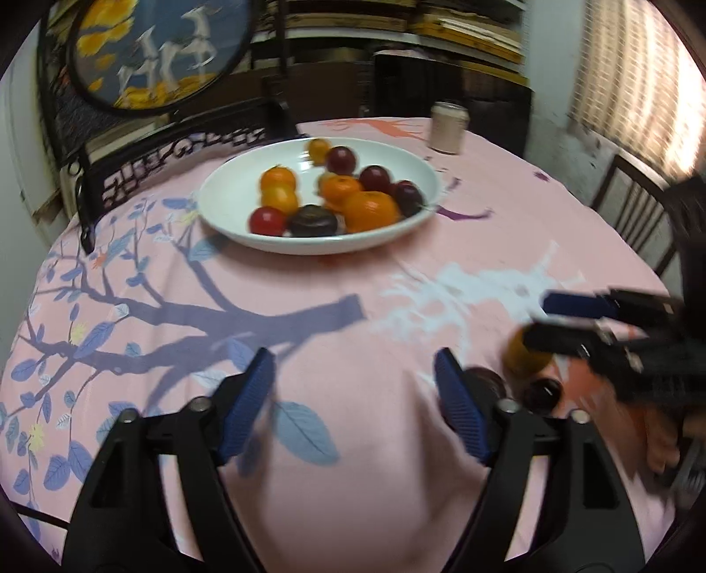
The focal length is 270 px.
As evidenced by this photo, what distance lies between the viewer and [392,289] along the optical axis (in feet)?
0.651

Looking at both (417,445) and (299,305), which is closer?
(417,445)

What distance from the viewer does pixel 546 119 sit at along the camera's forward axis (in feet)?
3.467

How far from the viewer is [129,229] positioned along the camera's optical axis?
0.250 meters

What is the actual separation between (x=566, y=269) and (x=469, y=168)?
9.19 inches

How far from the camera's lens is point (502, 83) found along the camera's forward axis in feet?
3.205

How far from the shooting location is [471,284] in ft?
0.674

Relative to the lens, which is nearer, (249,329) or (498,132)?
(249,329)

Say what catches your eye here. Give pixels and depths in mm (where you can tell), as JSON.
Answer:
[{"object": "loose orange", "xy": [524, 357], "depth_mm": 134}, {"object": "white plate", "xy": [220, 206], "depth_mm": 246}, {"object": "dark chair", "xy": [636, 206]}, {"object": "pale drink can", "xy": [448, 128], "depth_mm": 393}]

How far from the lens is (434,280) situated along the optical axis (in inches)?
8.10

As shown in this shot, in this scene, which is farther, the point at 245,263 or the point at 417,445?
the point at 245,263

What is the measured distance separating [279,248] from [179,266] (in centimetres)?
10.4

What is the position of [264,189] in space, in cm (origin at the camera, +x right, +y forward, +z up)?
(-7.9, 22.6, 8.1)

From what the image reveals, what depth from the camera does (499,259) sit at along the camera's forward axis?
0.751 ft

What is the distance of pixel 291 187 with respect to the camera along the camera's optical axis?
23.4 centimetres

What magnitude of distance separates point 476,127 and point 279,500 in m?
1.545

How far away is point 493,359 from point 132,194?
496 millimetres

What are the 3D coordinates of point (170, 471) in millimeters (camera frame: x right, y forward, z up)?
(-102, 96, -107)
